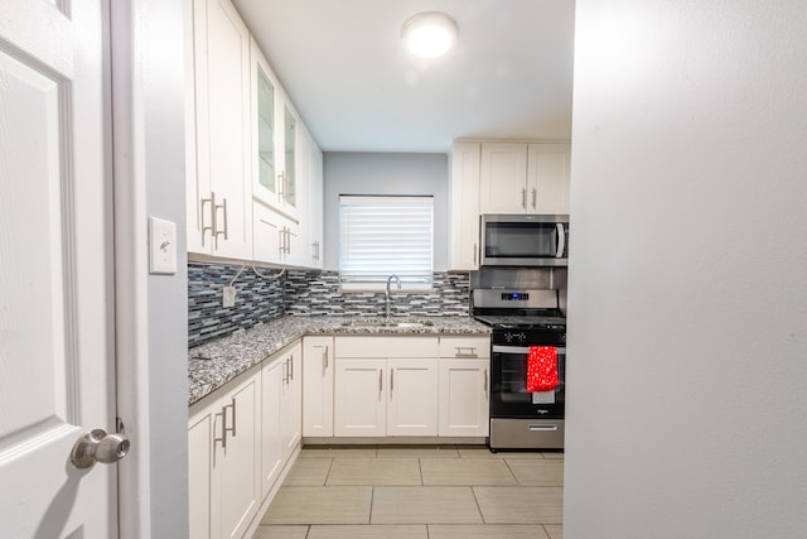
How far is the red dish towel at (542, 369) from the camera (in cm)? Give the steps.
Edge pixels: (542, 345), (542, 392)
Physical span ~ 32.7 cm
Apparent span = 392 - 345 = 47 px
Focal length ~ 340 px
Distance = focal length * physical span / apparent span = 340 * 32.7 / 47 = 236.6 cm
